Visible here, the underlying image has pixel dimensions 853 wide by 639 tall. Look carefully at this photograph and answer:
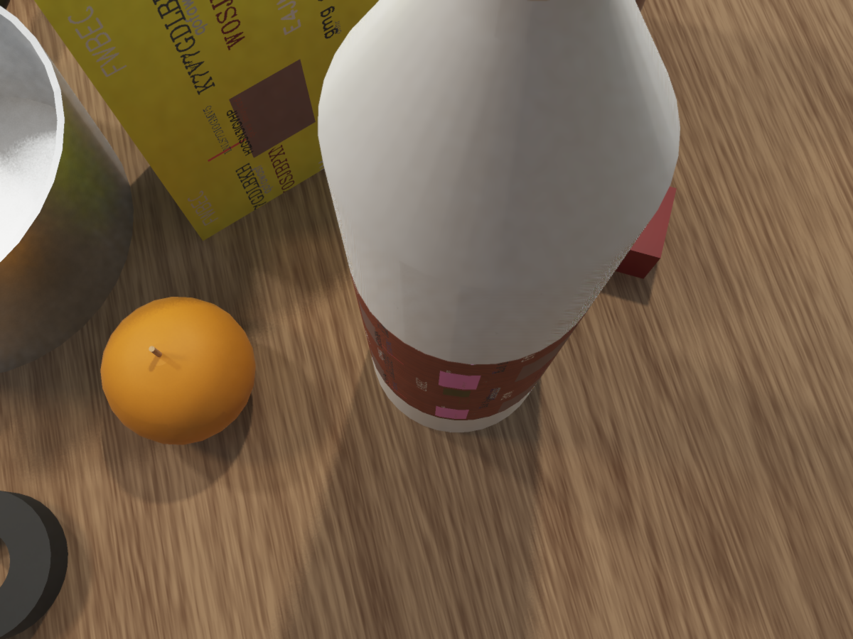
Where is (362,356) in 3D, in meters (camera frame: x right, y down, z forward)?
(-0.033, 0.019, 0.418)

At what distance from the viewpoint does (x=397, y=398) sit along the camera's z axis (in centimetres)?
38.1

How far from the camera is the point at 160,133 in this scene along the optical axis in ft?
1.095

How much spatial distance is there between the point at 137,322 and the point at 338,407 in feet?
0.352

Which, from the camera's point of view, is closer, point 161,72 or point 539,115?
point 539,115

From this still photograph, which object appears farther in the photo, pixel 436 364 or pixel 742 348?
pixel 742 348

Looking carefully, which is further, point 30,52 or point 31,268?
point 30,52

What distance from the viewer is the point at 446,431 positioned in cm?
40.6

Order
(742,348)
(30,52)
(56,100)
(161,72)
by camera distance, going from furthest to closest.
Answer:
(742,348) > (30,52) > (56,100) > (161,72)

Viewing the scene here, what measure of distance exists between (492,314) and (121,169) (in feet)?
1.002

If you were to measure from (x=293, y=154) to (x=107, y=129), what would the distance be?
0.393ft

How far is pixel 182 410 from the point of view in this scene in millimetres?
353

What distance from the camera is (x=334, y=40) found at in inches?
13.82

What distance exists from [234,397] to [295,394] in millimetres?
49

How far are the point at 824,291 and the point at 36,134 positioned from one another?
1.436ft

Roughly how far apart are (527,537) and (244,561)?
0.450 feet

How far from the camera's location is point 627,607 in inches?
15.14

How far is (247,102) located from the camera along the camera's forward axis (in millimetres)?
352

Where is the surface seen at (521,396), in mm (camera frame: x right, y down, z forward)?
(42, 34, 356)

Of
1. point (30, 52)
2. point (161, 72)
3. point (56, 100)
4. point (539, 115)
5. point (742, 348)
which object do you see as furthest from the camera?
point (742, 348)

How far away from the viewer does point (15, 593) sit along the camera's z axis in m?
0.366

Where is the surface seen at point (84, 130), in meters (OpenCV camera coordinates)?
(-0.160, -0.089, 0.377)

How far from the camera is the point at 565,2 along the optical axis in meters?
0.133
